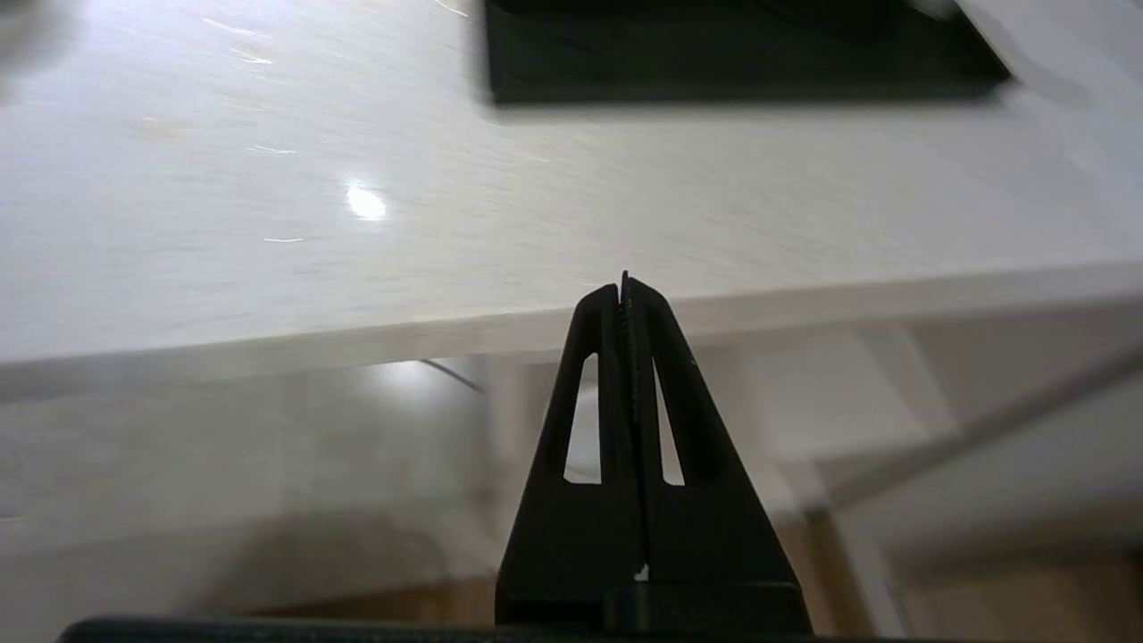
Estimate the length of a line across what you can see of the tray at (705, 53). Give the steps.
Real size ≈ 35.5 cm
Edge pixels: (487, 53), (995, 53)
Apparent size = 995 - 487 = 508 px
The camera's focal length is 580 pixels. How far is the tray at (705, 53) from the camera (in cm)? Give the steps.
Distance from the camera = focal length · real size / apparent size = 580 · 35.5 / 508 = 40.5 cm
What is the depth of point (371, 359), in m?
0.270
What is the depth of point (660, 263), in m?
0.297
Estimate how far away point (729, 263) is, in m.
0.302
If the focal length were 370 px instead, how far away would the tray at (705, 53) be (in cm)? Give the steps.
Distance from the camera = focal length · real size / apparent size = 370 · 35.5 / 508 = 25.9 cm
